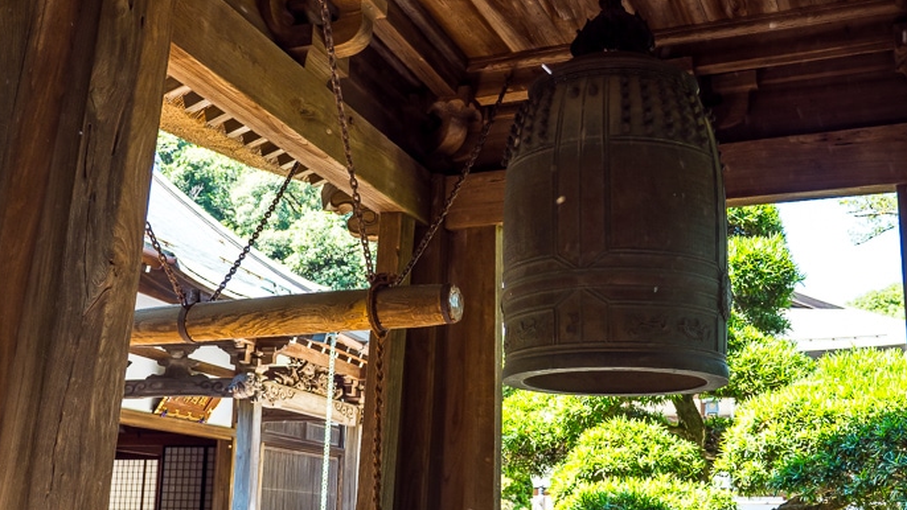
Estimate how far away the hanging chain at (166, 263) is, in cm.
349.0
